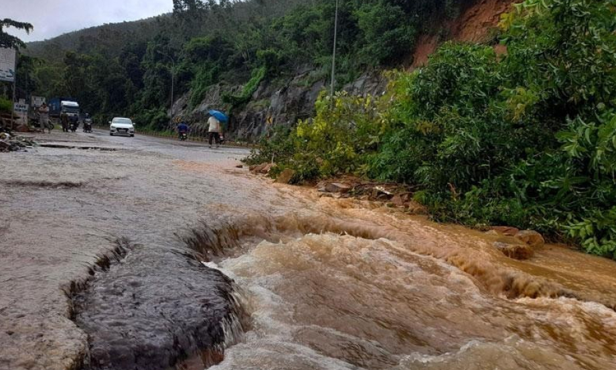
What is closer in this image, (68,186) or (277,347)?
(277,347)

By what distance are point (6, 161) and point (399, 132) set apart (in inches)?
282

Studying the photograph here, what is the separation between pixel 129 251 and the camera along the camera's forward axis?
341cm

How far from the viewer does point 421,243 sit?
16.5ft

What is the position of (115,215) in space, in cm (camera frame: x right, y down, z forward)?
(-187, 30, 454)

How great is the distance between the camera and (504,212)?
6.08 m

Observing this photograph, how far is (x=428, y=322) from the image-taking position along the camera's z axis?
3.14m

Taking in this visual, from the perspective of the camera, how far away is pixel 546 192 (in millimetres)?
6032

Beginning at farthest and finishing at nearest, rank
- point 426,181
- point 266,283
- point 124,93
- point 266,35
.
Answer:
point 124,93
point 266,35
point 426,181
point 266,283

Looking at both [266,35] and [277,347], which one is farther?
[266,35]

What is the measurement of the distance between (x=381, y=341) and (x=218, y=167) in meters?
9.34

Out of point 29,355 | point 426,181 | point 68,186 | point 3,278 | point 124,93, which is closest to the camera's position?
point 29,355

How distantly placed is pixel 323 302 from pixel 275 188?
5.40m

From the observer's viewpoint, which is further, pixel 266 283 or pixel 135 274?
pixel 266 283

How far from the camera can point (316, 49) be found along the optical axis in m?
38.5

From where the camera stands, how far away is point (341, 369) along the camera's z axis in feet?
7.65

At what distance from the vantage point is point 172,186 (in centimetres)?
721

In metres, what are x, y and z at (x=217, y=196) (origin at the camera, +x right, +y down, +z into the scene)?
(-1.29, 0.17, 6.68)

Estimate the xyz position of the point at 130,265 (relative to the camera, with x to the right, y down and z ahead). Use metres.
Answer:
(-1.17, 0.53, 3.08)

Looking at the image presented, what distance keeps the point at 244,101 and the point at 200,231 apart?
40.0 m

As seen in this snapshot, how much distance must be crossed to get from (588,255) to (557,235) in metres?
0.57

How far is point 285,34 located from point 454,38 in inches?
927

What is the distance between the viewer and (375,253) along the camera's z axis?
182 inches
